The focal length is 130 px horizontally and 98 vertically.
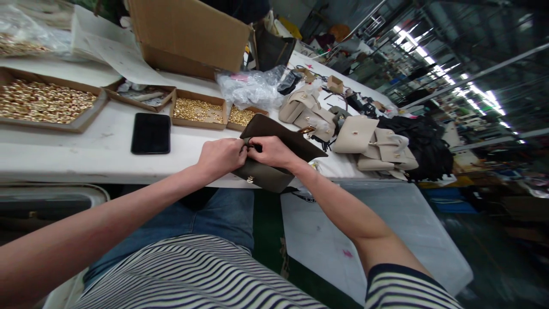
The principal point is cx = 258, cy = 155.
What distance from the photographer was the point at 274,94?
21.33 inches

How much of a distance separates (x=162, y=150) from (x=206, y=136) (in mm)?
138

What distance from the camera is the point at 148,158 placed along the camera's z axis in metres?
0.342

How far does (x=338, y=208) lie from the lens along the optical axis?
0.917 feet

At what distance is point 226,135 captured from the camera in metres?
0.479

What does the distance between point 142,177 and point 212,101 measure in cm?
39.0

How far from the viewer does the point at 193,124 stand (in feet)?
1.391

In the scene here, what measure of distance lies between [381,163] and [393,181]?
411 millimetres

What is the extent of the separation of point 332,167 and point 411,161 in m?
0.441

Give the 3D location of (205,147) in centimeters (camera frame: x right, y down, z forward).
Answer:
(-11.4, -2.3, 29.0)

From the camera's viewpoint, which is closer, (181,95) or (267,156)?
(267,156)

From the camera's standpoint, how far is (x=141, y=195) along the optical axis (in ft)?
0.691

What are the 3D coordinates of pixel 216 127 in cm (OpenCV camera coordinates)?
(-14.3, -12.4, 45.3)

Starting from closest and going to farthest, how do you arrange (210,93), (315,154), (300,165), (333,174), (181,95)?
(300,165) → (315,154) → (181,95) → (210,93) → (333,174)

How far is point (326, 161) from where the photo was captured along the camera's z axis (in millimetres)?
646

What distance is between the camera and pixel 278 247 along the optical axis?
112.2 centimetres

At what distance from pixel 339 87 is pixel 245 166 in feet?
4.596

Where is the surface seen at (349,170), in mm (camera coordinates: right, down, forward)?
(466, 104, 698)

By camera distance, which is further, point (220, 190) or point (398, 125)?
point (398, 125)

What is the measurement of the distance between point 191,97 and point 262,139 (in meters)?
0.362

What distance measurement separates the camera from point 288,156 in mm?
306

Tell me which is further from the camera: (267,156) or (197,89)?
(197,89)

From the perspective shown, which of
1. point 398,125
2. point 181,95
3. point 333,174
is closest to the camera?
point 181,95
